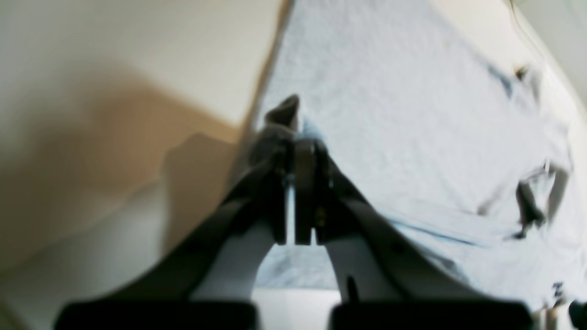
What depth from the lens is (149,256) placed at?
135mm

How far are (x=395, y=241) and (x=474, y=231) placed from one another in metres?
0.26

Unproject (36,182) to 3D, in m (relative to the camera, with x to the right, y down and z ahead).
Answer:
(-0.128, 0.007, 0.120)

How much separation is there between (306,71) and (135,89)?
0.397ft

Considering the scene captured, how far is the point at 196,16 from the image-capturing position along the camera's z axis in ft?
0.56

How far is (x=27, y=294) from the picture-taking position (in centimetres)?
11.2

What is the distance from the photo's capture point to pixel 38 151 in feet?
0.40

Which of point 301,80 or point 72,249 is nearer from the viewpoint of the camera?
point 72,249

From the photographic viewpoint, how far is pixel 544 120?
0.41 m

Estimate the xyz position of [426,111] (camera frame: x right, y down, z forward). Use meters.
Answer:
(0.137, -0.060, 0.265)

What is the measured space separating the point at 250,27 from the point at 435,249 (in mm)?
252

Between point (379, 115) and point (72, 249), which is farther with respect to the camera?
point (379, 115)

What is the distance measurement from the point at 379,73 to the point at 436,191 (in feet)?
0.43

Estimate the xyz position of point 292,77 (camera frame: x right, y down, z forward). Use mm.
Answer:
(-5, -71, 195)

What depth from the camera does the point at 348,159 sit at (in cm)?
20.7

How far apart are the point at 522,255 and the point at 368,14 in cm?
33.8

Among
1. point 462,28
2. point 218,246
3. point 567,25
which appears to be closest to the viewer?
point 218,246

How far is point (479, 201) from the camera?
27.9 centimetres

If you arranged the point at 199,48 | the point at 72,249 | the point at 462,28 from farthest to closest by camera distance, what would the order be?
the point at 462,28 → the point at 199,48 → the point at 72,249

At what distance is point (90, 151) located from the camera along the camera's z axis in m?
0.13

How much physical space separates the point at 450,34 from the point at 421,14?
0.06 metres

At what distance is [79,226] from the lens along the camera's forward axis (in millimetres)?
124

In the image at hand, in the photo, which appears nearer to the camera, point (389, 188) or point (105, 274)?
point (105, 274)
